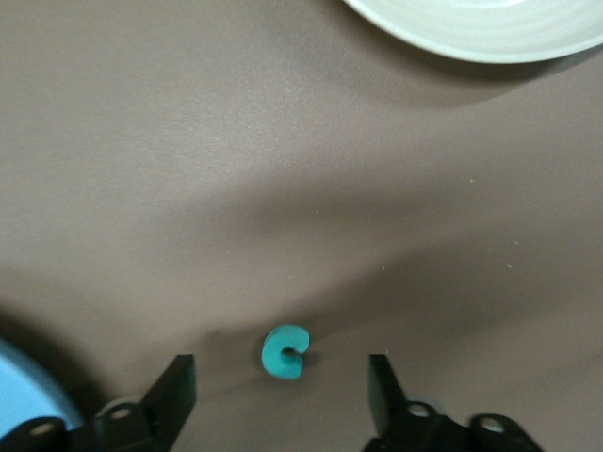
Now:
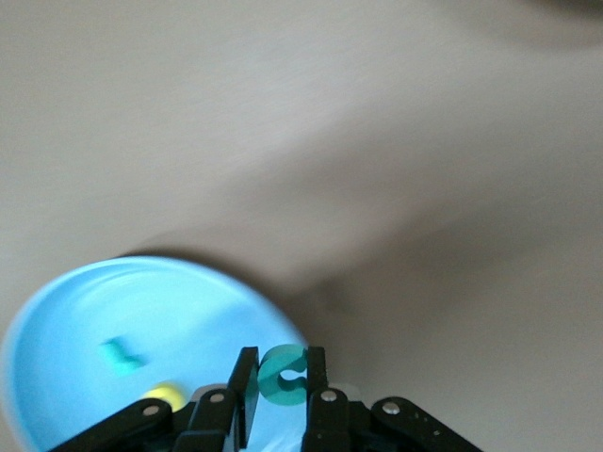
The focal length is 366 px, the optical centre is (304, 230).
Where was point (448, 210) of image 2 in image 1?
[277, 273]
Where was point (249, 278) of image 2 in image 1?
[33, 335]
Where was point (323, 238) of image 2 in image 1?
[129, 294]
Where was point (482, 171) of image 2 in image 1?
[316, 233]
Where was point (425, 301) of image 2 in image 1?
[250, 378]
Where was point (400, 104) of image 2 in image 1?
[224, 146]
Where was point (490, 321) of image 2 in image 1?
[325, 405]
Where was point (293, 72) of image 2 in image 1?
[98, 95]
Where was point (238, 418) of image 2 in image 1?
on the gripper
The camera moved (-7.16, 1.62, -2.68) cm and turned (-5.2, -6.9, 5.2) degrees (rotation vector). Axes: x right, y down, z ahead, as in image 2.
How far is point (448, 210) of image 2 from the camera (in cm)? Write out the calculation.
Match in image 1: (277, 273)
Lens distortion: small
Corrected for the turn = (277, 273) rotated by (5.2, 6.9, -5.2) degrees = (324, 240)
Disparity in x = 324 − 448 = -124 px
Pixels from centre = 324 − 304 = 20 px
Depth = (focal length × move right − pixels from centre × move ahead) ÷ disparity = (366 × (-7.16) − 20 × (-2.68)) ÷ (-124) = (-2620.56 − (-53.6)) ÷ (-124) = -2566.96 ÷ (-124) = 20.7 cm
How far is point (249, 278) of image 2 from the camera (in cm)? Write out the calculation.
Match in image 1: (33, 335)
Lens distortion: small
Corrected for the turn = (33, 335) rotated by (5.2, 6.9, -5.2) degrees = (109, 313)
Disparity in x = 109 − 249 = -140 px
Pixels from centre = 109 − 304 = -195 px
Depth = (focal length × move right − pixels from centre × move ahead) ÷ disparity = (366 × (-7.16) − (-195) × (-2.68)) ÷ (-140) = (-2620.56 − 522.6) ÷ (-140) = -3143.16 ÷ (-140) = 22.5 cm
